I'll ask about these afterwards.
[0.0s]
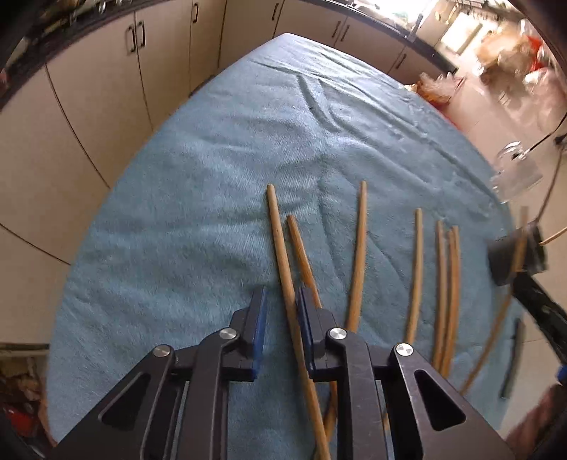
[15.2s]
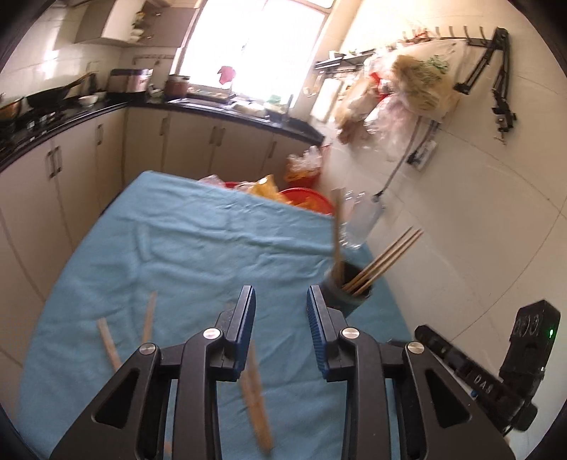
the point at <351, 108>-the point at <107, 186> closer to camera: the point at <351, 108>
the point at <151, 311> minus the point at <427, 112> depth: -21.2 centimetres
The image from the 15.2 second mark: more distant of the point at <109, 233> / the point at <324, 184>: the point at <324, 184>
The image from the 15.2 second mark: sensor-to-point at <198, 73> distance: 146.4 centimetres
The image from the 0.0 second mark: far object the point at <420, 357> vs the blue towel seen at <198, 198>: the blue towel seen at <198, 198>
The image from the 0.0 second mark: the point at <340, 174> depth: 17.9 centimetres
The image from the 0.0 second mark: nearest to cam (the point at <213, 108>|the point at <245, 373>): the point at <245, 373>
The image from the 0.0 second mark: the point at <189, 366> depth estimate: 6.3 centimetres
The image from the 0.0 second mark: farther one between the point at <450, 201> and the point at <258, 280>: the point at <450, 201>
